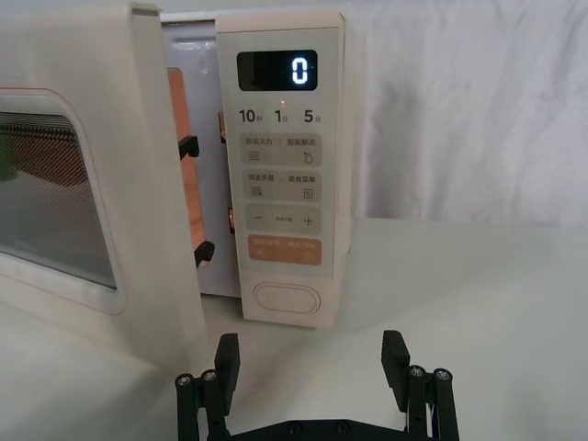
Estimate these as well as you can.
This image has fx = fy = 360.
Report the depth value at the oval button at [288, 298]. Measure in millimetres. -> Approximately 305 millimetres.
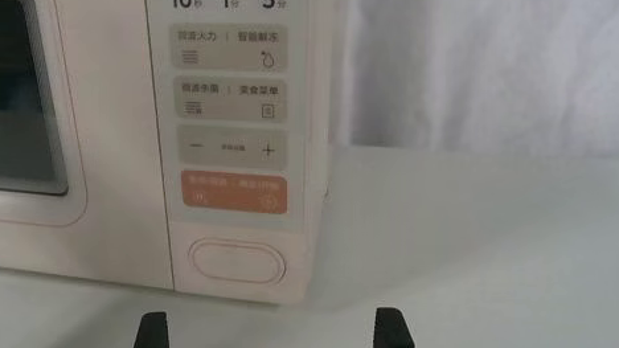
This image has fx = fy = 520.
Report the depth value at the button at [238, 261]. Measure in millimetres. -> Approximately 305 millimetres.
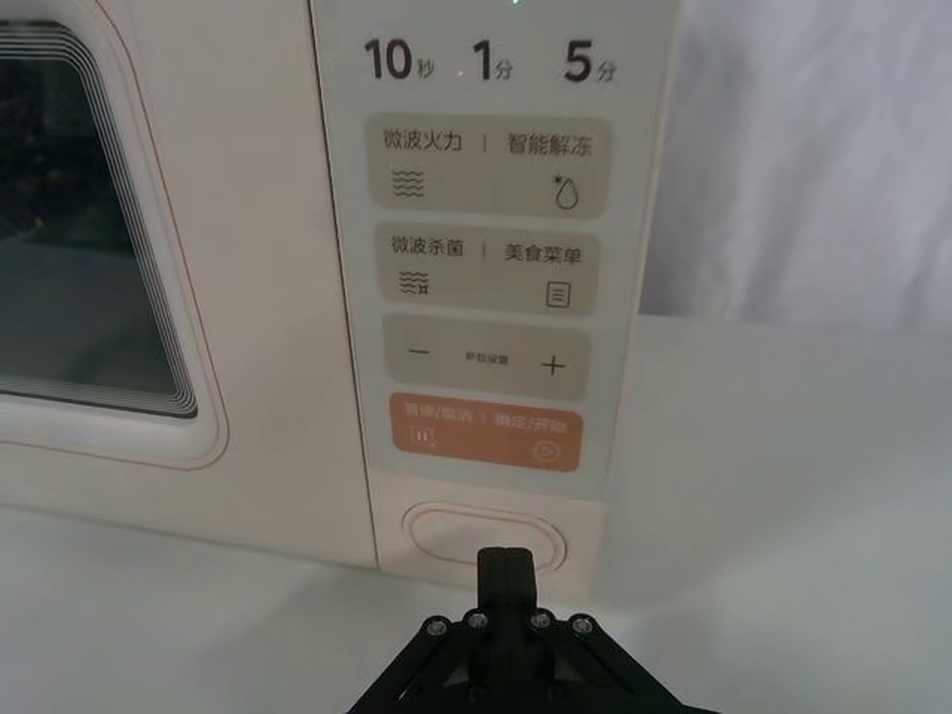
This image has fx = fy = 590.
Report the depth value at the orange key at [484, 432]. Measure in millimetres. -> Approximately 180 millimetres.
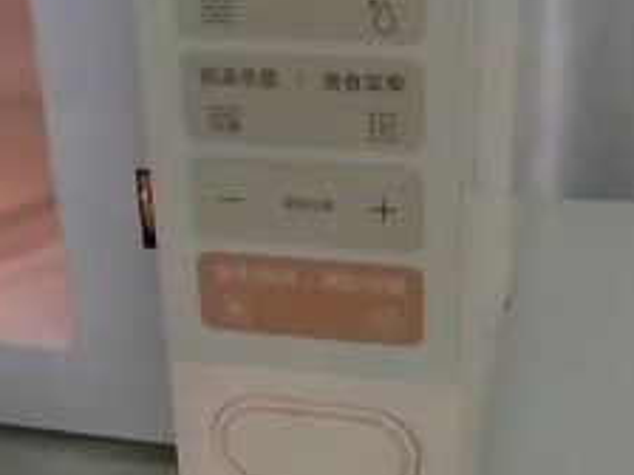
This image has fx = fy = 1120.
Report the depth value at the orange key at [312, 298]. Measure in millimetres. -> Approximately 286 millimetres.
